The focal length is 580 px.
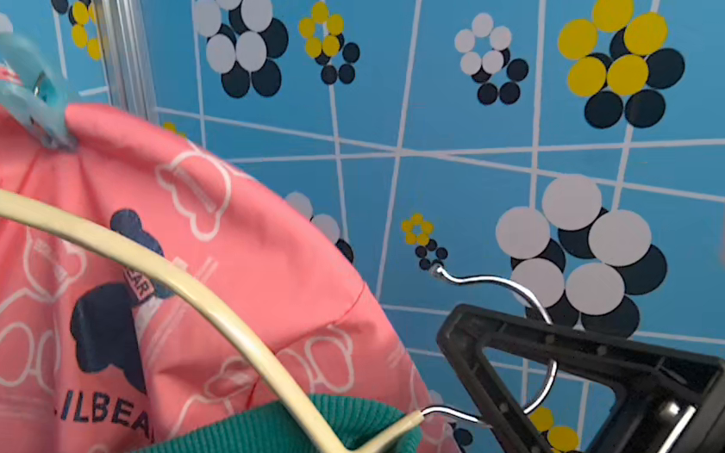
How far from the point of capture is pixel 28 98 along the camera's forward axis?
179 millimetres

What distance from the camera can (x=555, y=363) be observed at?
0.194 meters

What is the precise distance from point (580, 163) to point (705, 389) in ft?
1.221

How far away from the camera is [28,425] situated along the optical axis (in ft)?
0.704

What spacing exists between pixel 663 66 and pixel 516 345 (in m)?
0.363

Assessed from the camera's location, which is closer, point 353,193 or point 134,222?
point 134,222

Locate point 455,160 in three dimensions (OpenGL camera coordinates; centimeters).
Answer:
(8.1, 5.3, -55.6)

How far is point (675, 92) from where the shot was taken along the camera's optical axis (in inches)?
18.86

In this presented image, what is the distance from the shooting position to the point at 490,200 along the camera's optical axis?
55.6cm

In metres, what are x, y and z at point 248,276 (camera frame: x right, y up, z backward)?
(-0.041, -0.017, -0.202)

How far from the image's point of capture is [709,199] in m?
0.492

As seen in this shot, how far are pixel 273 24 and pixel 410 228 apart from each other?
9.10 inches

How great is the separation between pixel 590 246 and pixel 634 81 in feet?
0.428

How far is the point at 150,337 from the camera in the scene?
0.647 ft

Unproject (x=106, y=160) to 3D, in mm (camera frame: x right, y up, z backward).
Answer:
(-93, 22, -202)

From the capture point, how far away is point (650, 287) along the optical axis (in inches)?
20.94

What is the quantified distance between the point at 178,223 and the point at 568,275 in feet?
1.422

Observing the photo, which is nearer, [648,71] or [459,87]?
[648,71]

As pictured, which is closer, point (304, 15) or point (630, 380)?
point (630, 380)

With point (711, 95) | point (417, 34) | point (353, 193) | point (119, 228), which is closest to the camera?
point (119, 228)

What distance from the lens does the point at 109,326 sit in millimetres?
210

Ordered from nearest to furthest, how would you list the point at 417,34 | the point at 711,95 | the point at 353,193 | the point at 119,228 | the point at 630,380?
the point at 630,380 < the point at 119,228 < the point at 711,95 < the point at 417,34 < the point at 353,193

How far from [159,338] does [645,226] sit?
44.0 centimetres
